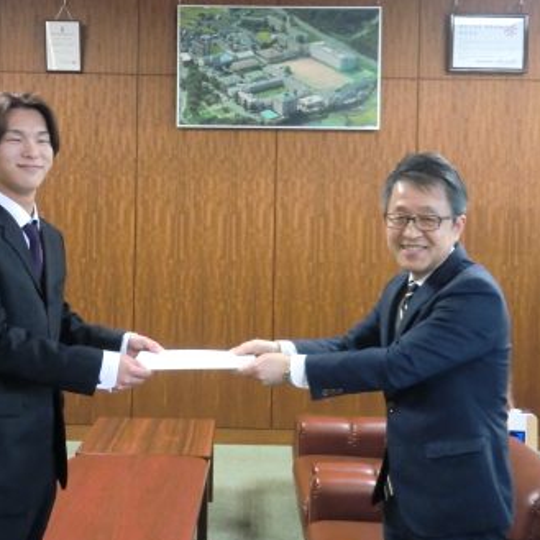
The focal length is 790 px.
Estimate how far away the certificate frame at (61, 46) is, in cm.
503.2
